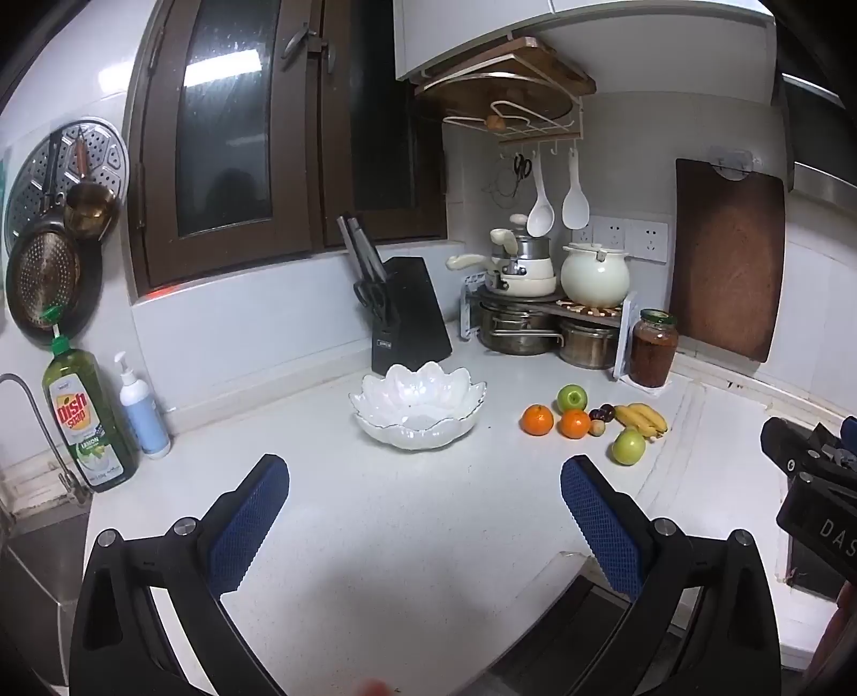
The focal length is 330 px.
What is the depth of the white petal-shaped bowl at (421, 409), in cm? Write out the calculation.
Physical size: about 18.2 cm
Opposite edges: (356, 411), (482, 401)
Size in the image = sqrt((482 - 356)^2 + (411 - 401)^2) = 126 px
Distance = focal length * physical size / size in the image = 330 * 18.2 / 126 = 47.7 cm
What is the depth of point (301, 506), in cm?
34.4
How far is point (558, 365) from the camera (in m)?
0.672
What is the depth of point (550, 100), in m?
0.422
